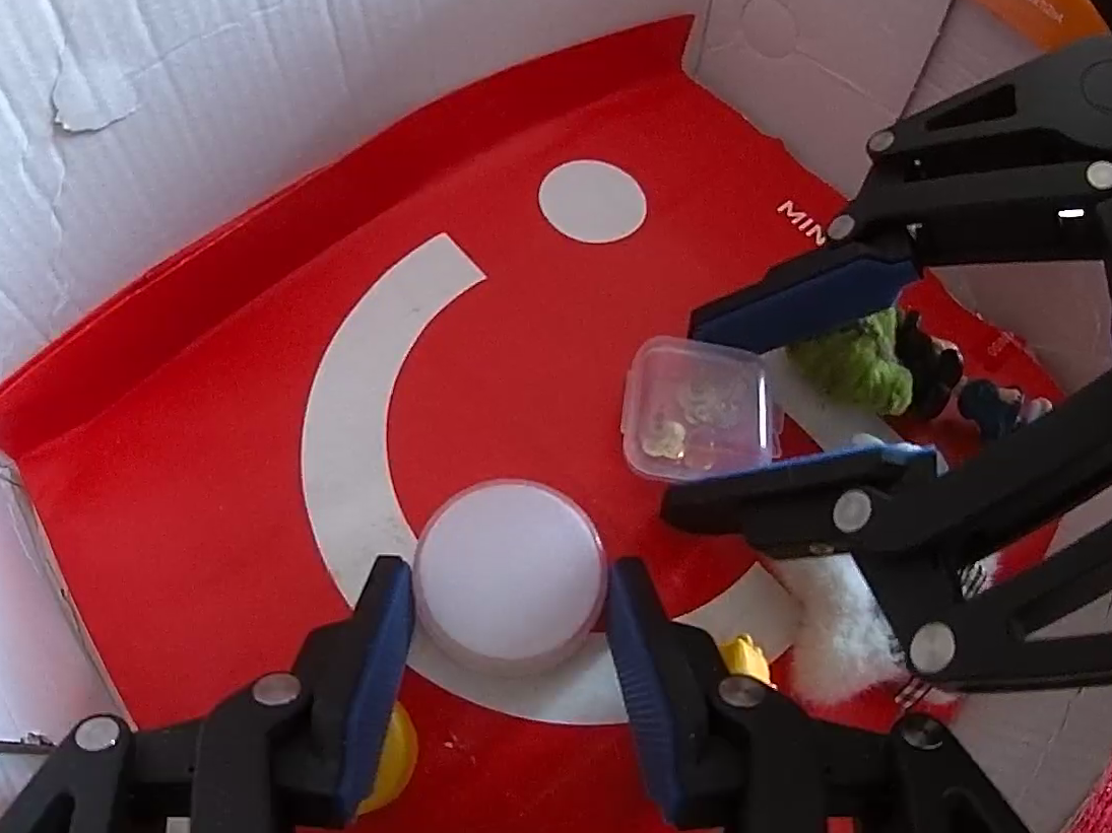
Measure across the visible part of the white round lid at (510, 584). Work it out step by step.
Real span ≈ 3.9 cm
Edge pixels: (510, 480), (510, 674)
Span in the image = 674 − 480 = 194 px
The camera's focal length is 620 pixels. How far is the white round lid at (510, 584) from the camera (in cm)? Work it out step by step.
Depth = focal length × real span / span in the image = 620 × 3.9 / 194 = 12.5 cm
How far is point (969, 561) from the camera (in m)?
0.074
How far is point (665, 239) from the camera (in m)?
0.171
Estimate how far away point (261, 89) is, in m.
0.119
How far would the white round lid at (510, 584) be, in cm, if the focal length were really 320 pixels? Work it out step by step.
Depth = focal length × real span / span in the image = 320 × 3.9 / 194 = 6.4 cm
